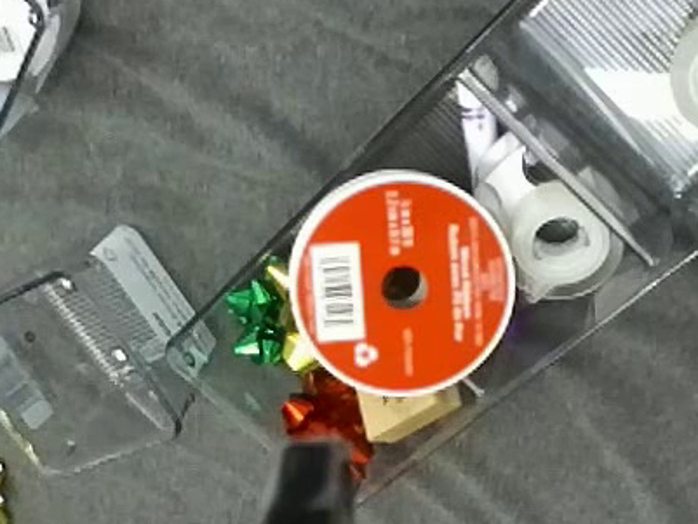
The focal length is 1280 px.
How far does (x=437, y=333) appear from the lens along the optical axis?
0.578 m

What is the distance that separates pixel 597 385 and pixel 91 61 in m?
0.299

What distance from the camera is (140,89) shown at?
0.645 metres

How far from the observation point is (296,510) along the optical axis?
5.40 inches

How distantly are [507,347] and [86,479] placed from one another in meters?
0.306

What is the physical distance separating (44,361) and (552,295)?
28.6 centimetres

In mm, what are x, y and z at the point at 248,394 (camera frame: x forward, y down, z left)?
(724, 75, 56)

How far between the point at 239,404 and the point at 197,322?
5.8 cm

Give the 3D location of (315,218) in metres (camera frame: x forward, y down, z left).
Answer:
(0.567, -0.019, 0.014)

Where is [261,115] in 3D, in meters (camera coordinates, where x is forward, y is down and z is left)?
(0.630, -0.070, 0.041)

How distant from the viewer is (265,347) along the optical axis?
2.225 feet

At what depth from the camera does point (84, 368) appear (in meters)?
0.737

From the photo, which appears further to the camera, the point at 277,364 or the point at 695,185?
the point at 277,364

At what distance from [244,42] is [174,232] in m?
0.119

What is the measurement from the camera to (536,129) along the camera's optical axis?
22.66 inches

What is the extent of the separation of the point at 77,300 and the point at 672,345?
0.327 metres

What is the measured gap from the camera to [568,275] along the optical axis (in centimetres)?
59.9

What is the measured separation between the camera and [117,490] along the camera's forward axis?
800mm

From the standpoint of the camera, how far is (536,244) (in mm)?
597
